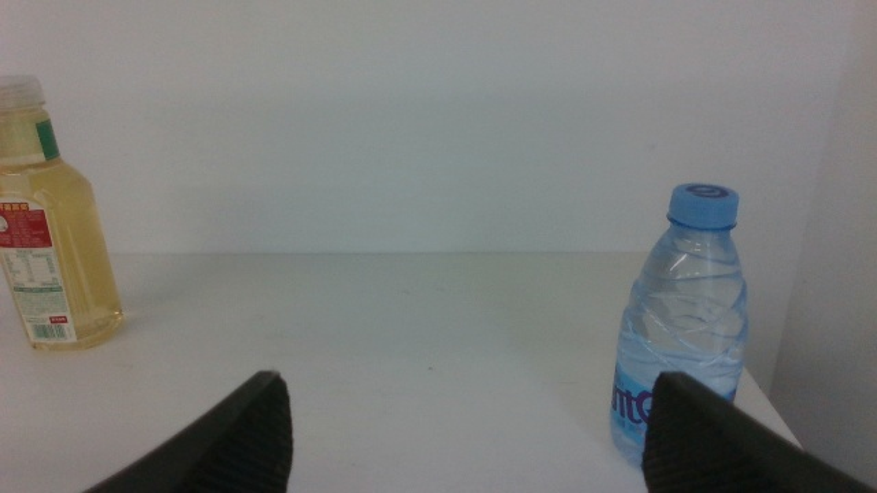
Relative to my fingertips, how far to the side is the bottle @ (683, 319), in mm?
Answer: Roughly 118 millimeters right.
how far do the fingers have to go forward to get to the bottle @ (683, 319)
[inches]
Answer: Something like 7.3 inches.
